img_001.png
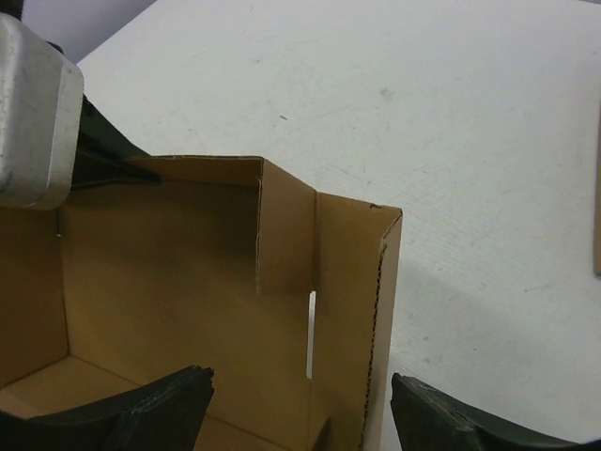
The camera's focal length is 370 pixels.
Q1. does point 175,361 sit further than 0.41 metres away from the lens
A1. No

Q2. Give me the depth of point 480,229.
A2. Roughly 0.335 metres

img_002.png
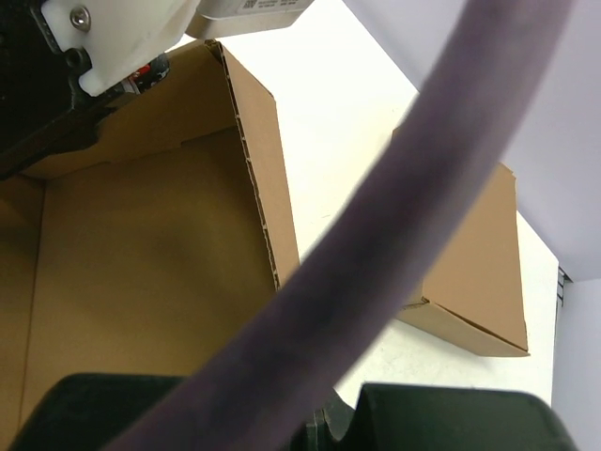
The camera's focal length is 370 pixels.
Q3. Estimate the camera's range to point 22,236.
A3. Roughly 0.223 metres

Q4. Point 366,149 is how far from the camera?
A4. Roughly 0.462 metres

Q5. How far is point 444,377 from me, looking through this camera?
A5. Roughly 0.407 metres

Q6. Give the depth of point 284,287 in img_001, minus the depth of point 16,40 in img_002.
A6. 0.095 metres

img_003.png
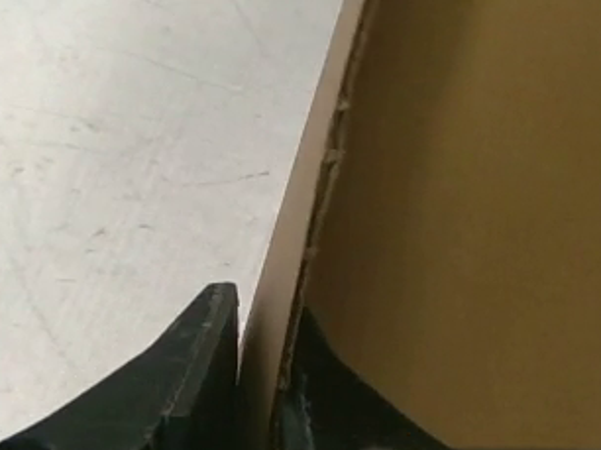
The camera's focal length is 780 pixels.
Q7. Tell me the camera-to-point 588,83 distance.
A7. Roughly 0.188 metres

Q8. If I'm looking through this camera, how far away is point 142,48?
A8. Roughly 0.274 metres

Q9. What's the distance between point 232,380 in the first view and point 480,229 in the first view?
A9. Roughly 0.249 metres

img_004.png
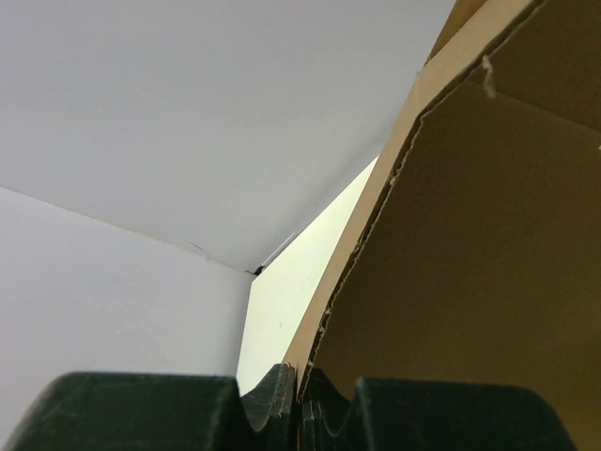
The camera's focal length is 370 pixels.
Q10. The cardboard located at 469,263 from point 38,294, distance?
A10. Roughly 0.800 metres

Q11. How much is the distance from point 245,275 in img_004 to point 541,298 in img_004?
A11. Roughly 0.832 metres

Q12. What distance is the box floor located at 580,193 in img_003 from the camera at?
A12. Roughly 0.189 metres

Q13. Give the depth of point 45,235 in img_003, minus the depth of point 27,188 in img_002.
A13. 0.051 metres

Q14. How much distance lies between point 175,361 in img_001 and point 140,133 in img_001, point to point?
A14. Roughly 0.329 metres

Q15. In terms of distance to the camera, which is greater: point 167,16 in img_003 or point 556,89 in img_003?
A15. Point 167,16 in img_003

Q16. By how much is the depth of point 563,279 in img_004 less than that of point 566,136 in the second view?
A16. 0.404 metres

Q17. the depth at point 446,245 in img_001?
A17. Roughly 0.334 metres

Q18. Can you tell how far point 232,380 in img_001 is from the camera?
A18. Roughly 0.256 metres

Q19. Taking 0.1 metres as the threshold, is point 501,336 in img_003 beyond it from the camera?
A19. Yes

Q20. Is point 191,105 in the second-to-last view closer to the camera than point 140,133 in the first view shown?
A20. Yes

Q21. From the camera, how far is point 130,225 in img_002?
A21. Roughly 0.213 metres

